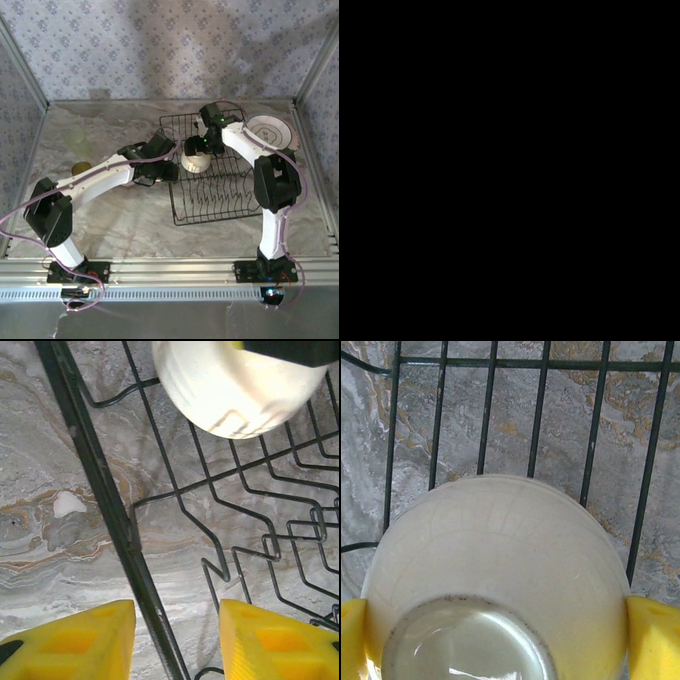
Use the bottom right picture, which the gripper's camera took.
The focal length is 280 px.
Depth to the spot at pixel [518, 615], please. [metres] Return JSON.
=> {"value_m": 0.07}
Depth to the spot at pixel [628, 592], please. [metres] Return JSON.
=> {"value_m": 0.09}
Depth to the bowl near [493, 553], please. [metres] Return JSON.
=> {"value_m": 0.07}
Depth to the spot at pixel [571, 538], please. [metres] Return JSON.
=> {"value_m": 0.08}
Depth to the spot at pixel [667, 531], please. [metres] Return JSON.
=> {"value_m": 0.15}
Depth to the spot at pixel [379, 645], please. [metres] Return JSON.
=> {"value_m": 0.07}
